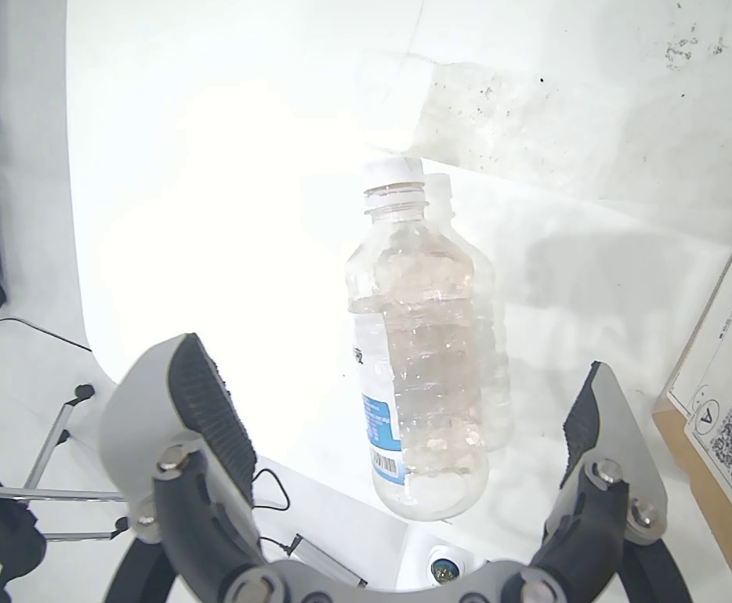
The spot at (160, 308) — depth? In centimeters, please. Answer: 32.1 cm
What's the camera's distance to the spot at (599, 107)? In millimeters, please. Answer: 169 mm
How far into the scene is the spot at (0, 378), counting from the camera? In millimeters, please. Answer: 1767 mm
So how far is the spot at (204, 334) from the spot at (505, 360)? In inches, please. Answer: 9.1 in
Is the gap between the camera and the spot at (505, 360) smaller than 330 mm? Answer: yes
